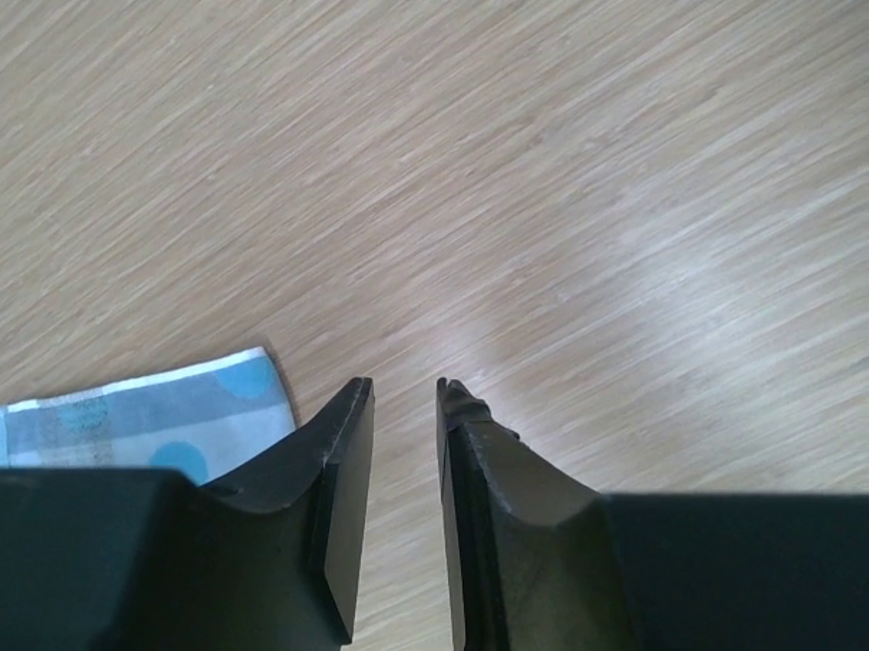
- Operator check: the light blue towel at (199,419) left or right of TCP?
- left
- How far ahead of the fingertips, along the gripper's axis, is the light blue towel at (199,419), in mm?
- 105 millimetres
